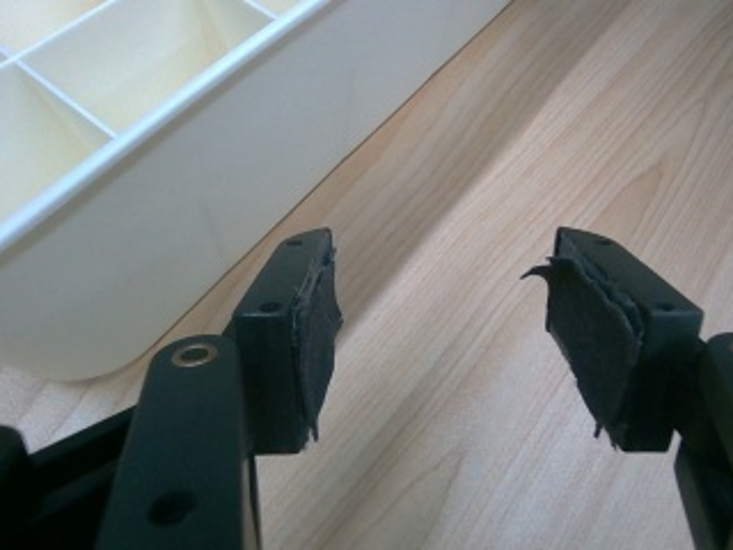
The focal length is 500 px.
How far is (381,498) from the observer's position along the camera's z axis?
13.8cm

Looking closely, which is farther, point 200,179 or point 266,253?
point 266,253

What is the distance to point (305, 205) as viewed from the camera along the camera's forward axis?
0.177 meters

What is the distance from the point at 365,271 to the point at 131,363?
0.075 m

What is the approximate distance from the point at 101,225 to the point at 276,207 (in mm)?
66

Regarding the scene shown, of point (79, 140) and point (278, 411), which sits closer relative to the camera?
point (278, 411)

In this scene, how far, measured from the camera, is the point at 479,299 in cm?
16.5

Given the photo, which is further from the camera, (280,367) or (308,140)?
(308,140)

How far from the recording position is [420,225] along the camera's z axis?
0.577 ft

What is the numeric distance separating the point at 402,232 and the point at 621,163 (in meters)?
0.098

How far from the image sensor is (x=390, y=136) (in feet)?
0.632

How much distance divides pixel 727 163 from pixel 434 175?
0.418 feet

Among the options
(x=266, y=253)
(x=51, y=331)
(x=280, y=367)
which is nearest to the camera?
(x=280, y=367)

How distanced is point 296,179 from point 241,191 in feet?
0.092

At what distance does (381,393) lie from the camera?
0.492 ft

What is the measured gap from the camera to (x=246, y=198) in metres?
0.139

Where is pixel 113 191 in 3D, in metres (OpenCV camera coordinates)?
(-0.046, -0.015, 0.095)

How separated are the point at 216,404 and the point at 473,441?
0.101m

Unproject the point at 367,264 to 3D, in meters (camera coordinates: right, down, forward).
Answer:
(0.001, -0.003, 0.168)

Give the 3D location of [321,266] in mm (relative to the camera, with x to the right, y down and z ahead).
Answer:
(-8, -1, 94)

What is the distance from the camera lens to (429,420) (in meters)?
0.147

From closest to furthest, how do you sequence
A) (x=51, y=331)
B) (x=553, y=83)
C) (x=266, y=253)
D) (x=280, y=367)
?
(x=280, y=367) → (x=51, y=331) → (x=266, y=253) → (x=553, y=83)

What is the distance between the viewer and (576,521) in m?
0.137
